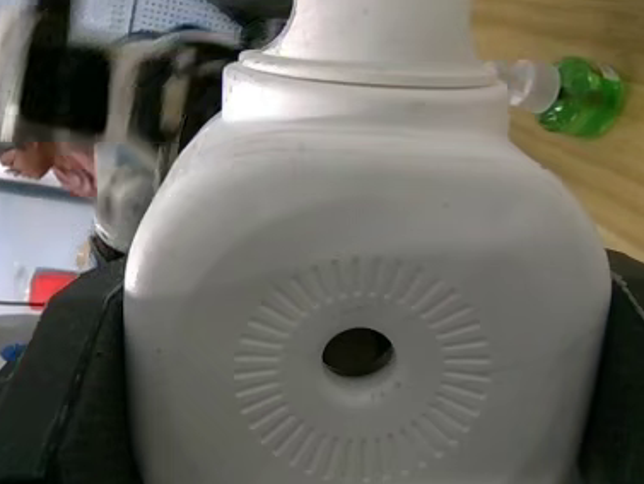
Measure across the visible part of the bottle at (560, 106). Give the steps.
Actual span ~ 4.0 cm
Opposite edges: (560, 62), (560, 132)
Apparent span = 132 - 62 = 70 px
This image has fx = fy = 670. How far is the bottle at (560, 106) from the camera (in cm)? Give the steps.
Distance from the camera = focal length * actual span / apparent span = 670 * 4.0 / 70 = 38.3 cm
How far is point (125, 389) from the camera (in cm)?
7.8
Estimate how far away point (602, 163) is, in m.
0.388
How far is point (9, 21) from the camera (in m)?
0.241
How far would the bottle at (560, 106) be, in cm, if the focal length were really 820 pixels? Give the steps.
Distance from the camera = focal length * actual span / apparent span = 820 * 4.0 / 70 = 46.9 cm
